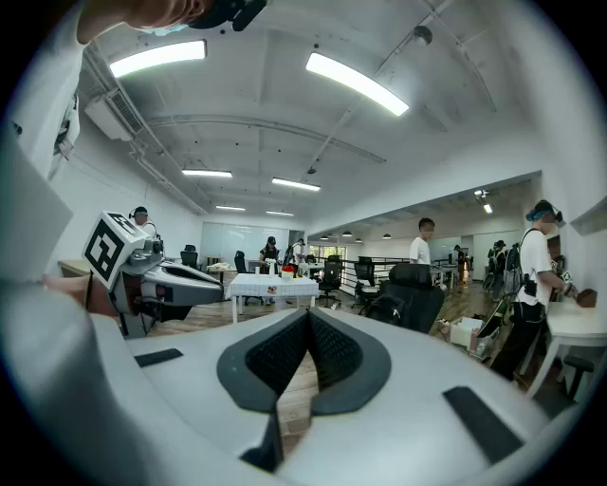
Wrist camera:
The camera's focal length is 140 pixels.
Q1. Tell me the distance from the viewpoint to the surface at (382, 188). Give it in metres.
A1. The estimated depth of the surface at (382, 188) from the camera is 3.12m.

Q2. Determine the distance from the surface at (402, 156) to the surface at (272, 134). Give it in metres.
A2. A string stretched from the surface at (402, 156) to the surface at (272, 134) would measure 2.82m.

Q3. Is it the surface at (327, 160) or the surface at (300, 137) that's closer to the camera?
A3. Comparing the surface at (327, 160) with the surface at (300, 137), the nearer to the camera is the surface at (300, 137).

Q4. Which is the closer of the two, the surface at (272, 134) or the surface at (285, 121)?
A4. Between the surface at (272, 134) and the surface at (285, 121), the lens is nearest to the surface at (285, 121).

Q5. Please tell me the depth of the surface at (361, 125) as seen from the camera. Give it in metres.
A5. The scene depth at the surface at (361, 125) is 2.17m.

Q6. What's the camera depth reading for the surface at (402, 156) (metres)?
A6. The distance between the lens and the surface at (402, 156) is 2.49m.

